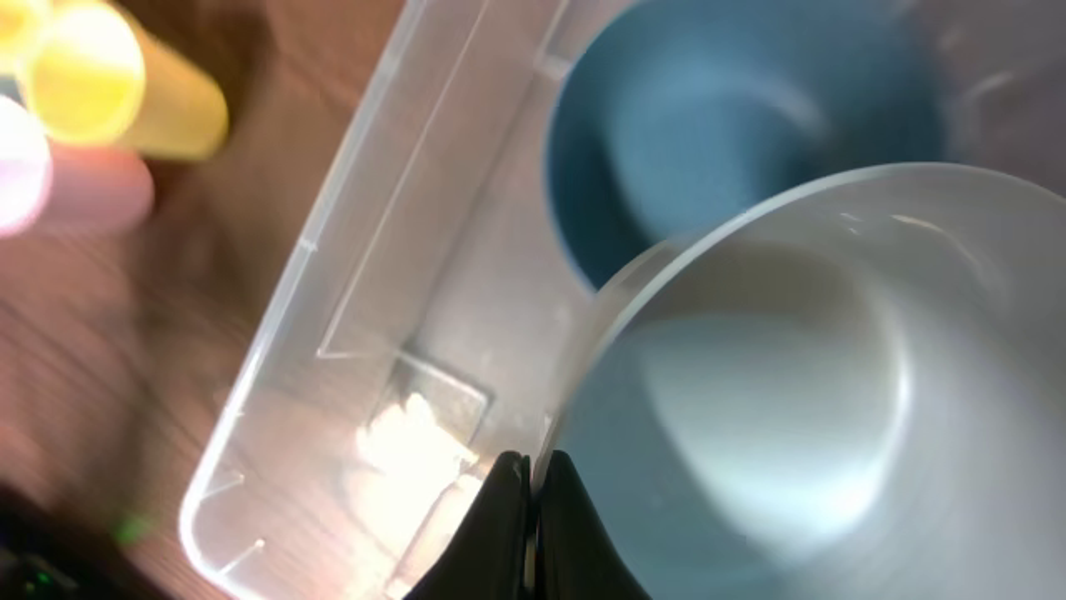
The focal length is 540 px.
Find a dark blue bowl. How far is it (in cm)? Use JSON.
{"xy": [735, 99], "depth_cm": 28.0}
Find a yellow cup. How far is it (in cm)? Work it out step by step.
Location: (112, 90)
Edges: (95, 144), (160, 42)
Apparent size = sqrt((160 - 95)^2 + (144 - 42)^2) = 121 px
Real size ≈ 7.0 cm
Depth = focal length * real size / apparent size = 540 * 7.0 / 121 = 31.2 cm
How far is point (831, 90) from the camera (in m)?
0.26
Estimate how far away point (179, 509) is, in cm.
39.2
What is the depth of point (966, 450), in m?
0.13
